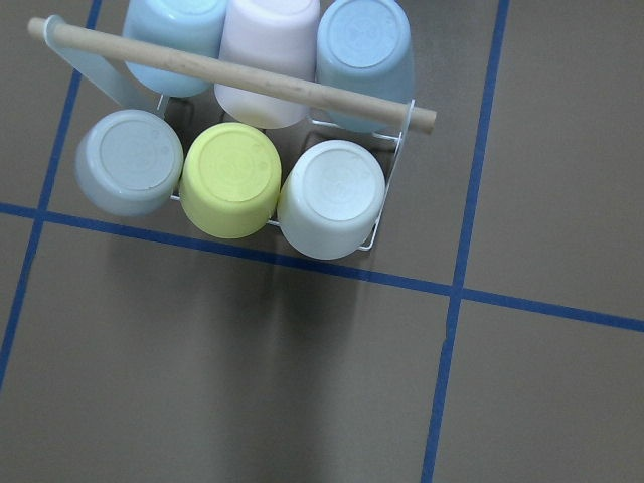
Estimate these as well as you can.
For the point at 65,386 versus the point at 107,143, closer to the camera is the point at 107,143.
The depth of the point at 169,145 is 0.30 m.
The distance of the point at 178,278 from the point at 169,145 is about 0.17 m.
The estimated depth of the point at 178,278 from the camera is 0.43 m.
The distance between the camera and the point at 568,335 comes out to 0.41 m.
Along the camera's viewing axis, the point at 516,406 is 0.41 m out.
